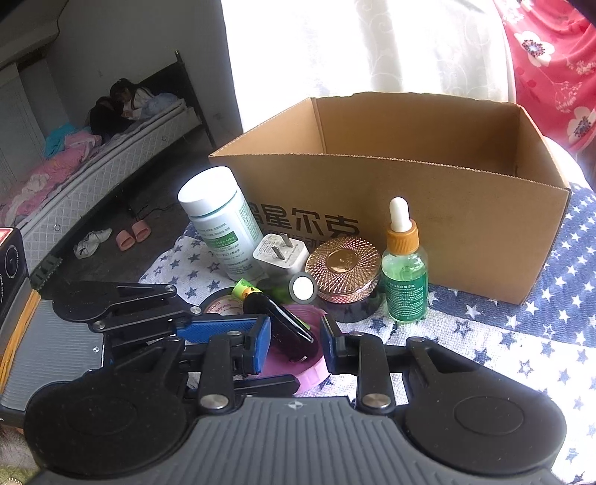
- which is deeper the cardboard box @ column 373, row 194 or the black flat gadget @ column 283, row 325
- The cardboard box.
- If I'm looking through this camera, how far away is the star cloth @ column 484, row 336?
- Approx. 16.3 centimetres.
- How far would I have to move to get from the star cloth @ column 484, row 336 to the black flat gadget @ column 283, row 325 in a straight line?
- Approx. 14.6 centimetres.
- Is the camera closer to pixel column 155, row 164 than to the dark cylinder @ column 303, row 287?
- No.
